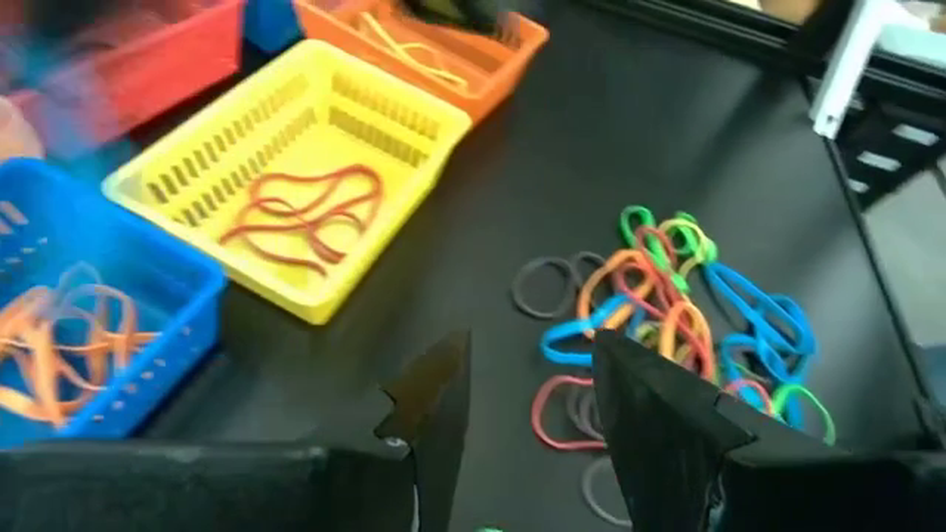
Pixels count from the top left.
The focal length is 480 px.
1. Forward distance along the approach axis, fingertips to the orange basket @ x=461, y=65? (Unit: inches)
about 13.0 inches
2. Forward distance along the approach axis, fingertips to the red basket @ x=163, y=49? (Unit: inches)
about 8.0 inches
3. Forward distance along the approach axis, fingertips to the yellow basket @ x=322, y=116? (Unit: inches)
about 9.3 inches
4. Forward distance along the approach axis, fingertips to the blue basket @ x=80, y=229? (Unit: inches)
about 4.5 inches
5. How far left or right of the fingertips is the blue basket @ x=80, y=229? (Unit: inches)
left 7.6 inches
